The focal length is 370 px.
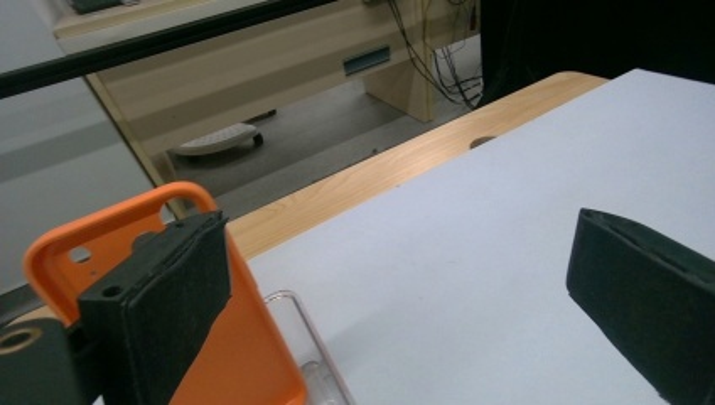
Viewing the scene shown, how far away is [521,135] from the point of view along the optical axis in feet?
1.38

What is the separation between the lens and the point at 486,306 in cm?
26.0

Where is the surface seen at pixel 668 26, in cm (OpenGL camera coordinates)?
(94.9, 53.9, -111.4)

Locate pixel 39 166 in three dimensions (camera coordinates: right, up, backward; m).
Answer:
(-0.956, 0.108, -1.088)

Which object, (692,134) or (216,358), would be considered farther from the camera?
(692,134)

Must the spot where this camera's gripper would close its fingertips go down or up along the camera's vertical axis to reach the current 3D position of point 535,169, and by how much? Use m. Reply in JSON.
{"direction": "up", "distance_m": 0.041}

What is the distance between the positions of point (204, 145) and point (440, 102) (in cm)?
116.9

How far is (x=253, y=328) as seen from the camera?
0.644 ft

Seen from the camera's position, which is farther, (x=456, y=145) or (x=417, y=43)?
(x=417, y=43)

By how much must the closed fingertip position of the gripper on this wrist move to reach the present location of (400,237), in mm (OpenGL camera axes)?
(28, -24, -213)

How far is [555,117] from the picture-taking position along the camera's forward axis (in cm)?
44.0

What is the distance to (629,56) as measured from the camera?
1247 millimetres

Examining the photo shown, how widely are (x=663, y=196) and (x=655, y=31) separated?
120.0 centimetres

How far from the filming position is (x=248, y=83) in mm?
1311

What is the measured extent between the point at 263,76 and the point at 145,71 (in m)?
0.38

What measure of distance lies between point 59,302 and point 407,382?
187mm

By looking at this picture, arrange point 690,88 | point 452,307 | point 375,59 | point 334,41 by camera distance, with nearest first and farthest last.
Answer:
point 452,307 → point 690,88 → point 334,41 → point 375,59

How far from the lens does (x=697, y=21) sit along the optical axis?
1050 mm

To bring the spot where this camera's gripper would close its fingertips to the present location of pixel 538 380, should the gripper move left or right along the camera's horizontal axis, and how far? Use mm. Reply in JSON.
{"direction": "right", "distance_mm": 98}

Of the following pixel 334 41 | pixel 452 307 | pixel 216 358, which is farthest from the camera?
pixel 334 41

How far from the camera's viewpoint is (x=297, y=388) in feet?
0.73

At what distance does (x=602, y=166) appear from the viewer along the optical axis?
0.36 metres

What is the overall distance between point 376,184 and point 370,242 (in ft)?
0.38

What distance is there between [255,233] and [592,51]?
4.910 ft

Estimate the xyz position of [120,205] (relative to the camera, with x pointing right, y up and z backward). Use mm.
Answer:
(-101, -1, -154)

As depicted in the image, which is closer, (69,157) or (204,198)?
(204,198)

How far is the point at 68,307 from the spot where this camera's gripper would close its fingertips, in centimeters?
14.1
